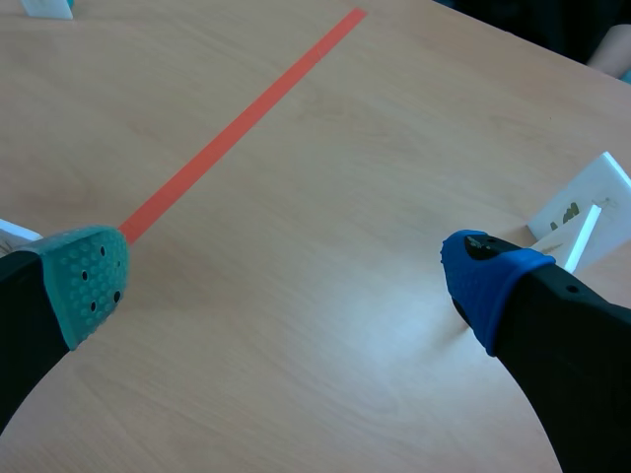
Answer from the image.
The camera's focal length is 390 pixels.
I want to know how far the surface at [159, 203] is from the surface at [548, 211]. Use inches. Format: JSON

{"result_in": 14.0}

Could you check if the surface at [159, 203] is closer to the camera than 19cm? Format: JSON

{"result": false}

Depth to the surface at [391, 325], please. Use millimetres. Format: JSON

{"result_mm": 315}

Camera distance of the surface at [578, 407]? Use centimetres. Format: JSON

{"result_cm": 6.9}

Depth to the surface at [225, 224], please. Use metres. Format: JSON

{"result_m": 0.341}

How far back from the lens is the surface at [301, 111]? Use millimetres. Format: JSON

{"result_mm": 420}

